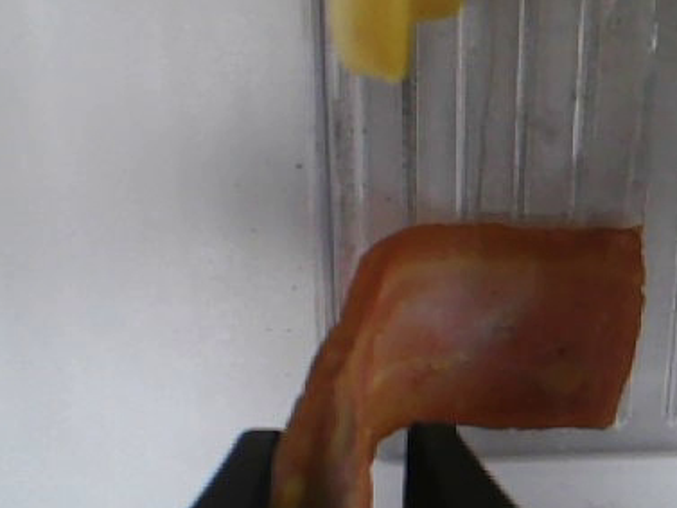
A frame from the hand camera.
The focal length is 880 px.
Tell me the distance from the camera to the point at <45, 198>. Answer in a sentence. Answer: It's 17.2 cm away.
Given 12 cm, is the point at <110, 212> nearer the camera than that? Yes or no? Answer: no
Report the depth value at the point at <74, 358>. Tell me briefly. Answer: About 18.2 cm.
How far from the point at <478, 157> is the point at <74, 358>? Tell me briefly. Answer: Best guess: 9.1 cm.
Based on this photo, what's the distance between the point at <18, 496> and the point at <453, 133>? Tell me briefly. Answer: Best guess: 12.0 cm.
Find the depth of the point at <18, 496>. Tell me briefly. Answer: Looks like 19.1 cm.
